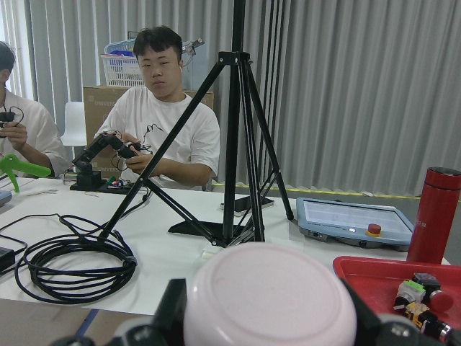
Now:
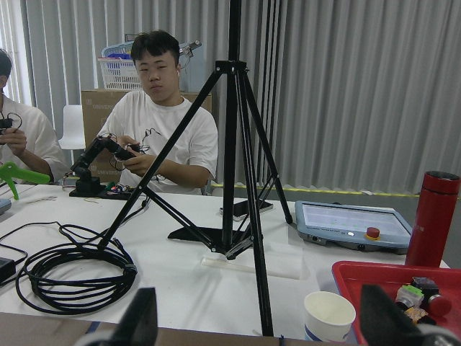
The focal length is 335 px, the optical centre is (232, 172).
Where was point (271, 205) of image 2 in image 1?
[272, 202]
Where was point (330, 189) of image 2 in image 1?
[331, 190]
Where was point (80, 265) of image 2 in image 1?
[80, 256]
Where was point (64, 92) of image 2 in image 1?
[66, 89]
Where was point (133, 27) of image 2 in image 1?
[136, 27]
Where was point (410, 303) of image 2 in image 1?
[411, 298]
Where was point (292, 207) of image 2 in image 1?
[293, 203]
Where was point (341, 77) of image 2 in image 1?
[343, 78]
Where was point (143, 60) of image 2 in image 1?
[146, 56]
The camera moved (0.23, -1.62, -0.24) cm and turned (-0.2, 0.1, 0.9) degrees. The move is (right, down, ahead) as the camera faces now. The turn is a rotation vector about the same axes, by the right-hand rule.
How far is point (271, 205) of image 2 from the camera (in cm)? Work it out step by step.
Same point in image 1: (272, 202)
Lens distortion: small
Corrected for the turn = (272, 202) rotated by (0.2, -0.1, -0.9) degrees = (272, 200)
Disparity in y = 200 - 205 = -5 px, too small to triangulate
Depth by eye ≈ 102.6 cm
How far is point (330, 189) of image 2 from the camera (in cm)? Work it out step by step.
Same point in image 1: (331, 190)
Lens distortion: small
Corrected for the turn = (331, 190) rotated by (0.2, -0.1, -0.9) degrees = (331, 187)
Disparity in y = 187 - 189 = -2 px, too small to triangulate
Depth by eye ≈ 345.8 cm
